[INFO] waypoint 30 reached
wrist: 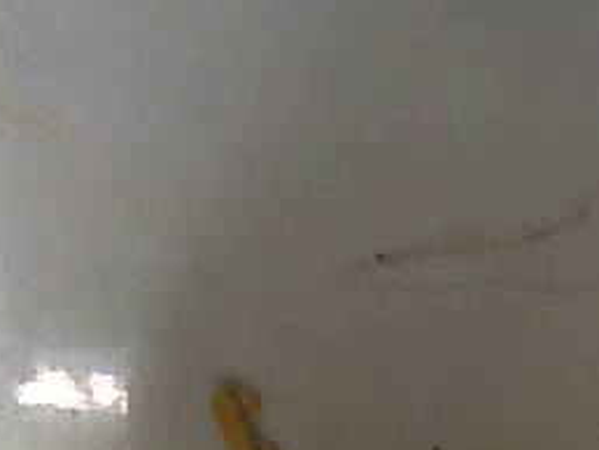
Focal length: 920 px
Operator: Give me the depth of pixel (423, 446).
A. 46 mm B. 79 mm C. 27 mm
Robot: B
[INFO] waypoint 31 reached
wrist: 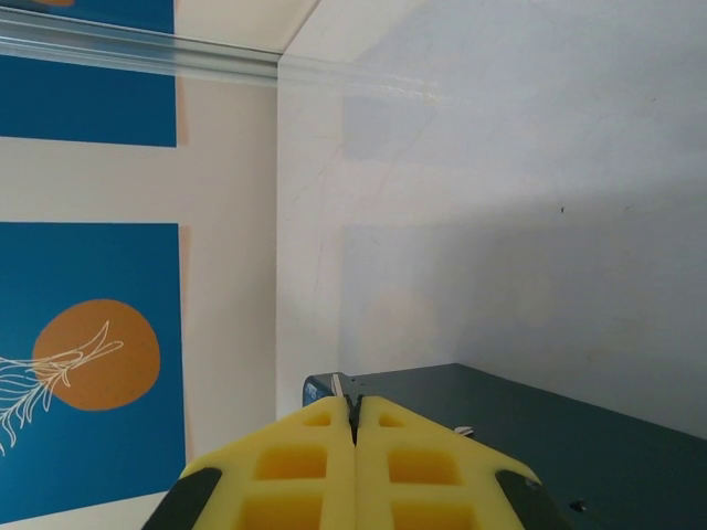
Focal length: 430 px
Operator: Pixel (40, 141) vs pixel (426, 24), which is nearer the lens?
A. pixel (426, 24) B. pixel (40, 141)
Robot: A
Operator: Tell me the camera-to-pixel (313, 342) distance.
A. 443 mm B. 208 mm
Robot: A
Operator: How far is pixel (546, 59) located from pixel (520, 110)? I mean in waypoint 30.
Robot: 4 mm.
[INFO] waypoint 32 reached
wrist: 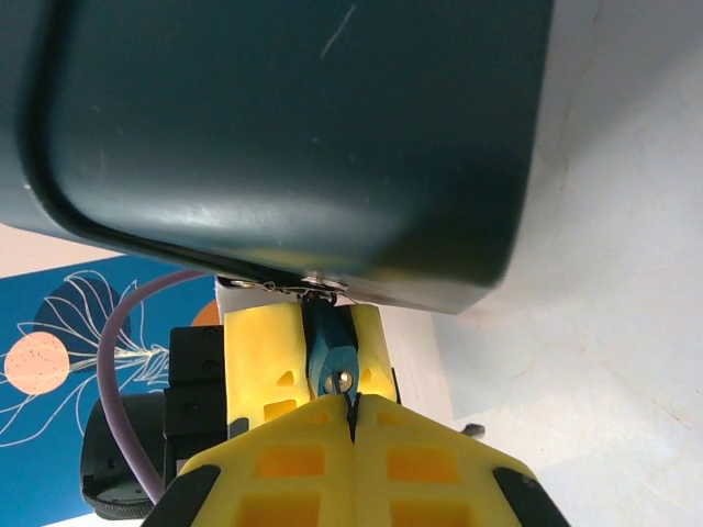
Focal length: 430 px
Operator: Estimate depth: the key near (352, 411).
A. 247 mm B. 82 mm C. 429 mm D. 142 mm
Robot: B
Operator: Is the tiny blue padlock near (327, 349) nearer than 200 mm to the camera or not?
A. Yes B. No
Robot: A
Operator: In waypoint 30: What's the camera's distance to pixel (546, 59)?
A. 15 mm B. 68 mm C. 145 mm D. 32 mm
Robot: B
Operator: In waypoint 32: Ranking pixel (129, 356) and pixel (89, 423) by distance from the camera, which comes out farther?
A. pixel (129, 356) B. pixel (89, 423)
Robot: A
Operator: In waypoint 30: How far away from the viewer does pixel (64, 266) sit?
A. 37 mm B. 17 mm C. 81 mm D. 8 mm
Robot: C
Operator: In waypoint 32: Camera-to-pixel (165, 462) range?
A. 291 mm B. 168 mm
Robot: B
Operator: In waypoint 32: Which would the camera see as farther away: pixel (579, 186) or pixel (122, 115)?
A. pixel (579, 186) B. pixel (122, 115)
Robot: A
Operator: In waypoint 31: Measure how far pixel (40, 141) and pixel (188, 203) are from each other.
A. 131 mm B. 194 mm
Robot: B
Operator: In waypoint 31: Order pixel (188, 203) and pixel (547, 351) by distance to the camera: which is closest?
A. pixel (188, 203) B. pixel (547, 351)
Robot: B
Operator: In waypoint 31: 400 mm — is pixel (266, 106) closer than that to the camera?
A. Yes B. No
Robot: B
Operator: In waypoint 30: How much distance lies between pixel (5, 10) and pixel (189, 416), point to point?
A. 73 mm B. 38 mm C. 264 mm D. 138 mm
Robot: B
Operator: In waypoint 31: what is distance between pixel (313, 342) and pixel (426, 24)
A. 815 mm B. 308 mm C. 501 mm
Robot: B
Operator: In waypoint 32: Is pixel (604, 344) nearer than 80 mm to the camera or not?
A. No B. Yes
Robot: A
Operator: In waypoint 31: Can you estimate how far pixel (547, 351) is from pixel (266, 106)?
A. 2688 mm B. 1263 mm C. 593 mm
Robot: C
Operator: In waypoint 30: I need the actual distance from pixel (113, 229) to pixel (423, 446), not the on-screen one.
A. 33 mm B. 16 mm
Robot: A
